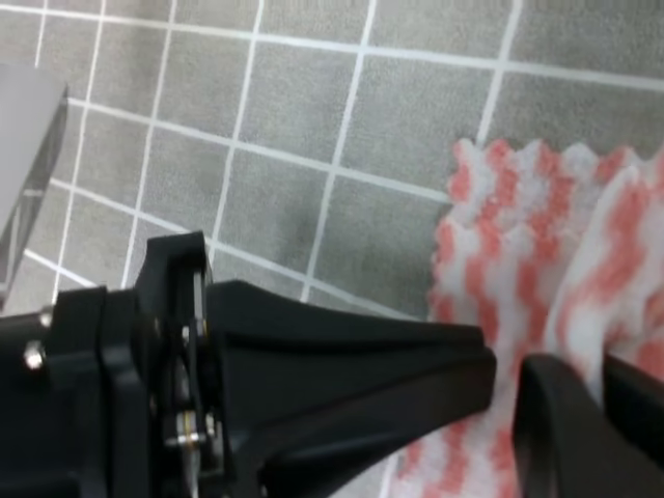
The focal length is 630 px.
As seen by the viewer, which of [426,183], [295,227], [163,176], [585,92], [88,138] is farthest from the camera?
[88,138]

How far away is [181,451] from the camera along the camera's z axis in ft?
0.41

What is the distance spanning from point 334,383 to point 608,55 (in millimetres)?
110

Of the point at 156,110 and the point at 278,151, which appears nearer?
the point at 278,151

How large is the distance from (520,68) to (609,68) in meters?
0.02

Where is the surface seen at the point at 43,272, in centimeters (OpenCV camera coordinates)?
(-13.6, 0.2, 31.2)

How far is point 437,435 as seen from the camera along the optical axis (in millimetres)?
181

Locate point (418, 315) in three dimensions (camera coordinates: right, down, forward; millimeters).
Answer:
(30, 15, 194)

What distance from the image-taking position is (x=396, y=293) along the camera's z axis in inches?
7.81

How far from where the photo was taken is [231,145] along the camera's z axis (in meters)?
0.24

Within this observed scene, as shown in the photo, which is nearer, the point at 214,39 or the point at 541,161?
the point at 541,161

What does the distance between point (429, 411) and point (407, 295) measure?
2.18 inches

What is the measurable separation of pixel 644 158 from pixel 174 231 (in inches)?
6.76

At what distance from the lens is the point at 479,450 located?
6.82 inches

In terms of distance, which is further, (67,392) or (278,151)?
(278,151)

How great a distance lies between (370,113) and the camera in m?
0.20

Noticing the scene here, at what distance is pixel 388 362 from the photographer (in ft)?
0.46

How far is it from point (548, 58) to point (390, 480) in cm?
12.9

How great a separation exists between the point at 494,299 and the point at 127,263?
0.17 meters

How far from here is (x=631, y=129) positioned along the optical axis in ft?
0.53

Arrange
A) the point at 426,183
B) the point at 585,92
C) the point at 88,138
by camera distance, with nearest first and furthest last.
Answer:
the point at 585,92, the point at 426,183, the point at 88,138

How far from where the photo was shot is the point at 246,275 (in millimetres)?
235

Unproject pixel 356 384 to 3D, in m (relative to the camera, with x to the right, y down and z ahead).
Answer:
(0.008, 0.025, 0.134)
